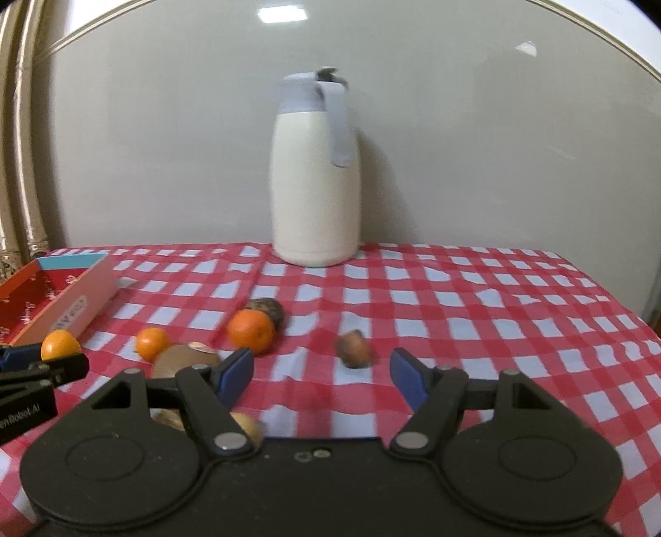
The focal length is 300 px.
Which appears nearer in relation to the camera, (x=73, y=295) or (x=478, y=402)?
(x=478, y=402)

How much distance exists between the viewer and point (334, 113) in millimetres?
305

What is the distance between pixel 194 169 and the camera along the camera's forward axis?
50.8 centimetres

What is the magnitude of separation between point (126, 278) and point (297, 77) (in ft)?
1.217

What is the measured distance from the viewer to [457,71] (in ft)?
1.306

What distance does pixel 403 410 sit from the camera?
202 millimetres

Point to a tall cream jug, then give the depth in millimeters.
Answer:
(316, 174), 369 millimeters

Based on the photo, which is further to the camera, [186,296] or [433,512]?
[186,296]

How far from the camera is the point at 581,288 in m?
0.349

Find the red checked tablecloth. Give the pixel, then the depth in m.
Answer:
(496, 314), 0.309 m

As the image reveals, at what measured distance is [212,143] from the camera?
486mm

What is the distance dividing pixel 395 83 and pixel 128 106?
50.9cm

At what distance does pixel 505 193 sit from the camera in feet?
1.571

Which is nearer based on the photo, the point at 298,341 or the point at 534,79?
the point at 298,341

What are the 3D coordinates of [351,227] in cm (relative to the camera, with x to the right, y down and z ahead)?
(4.0, -7.3, 42.2)

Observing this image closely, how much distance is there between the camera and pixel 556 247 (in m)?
0.506

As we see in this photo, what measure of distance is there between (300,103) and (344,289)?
24.0 centimetres

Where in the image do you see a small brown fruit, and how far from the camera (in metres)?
(352,350), 0.232 metres

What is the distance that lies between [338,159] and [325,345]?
19.6 cm

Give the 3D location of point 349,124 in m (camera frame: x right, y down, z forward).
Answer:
(0.030, -0.173, 0.311)
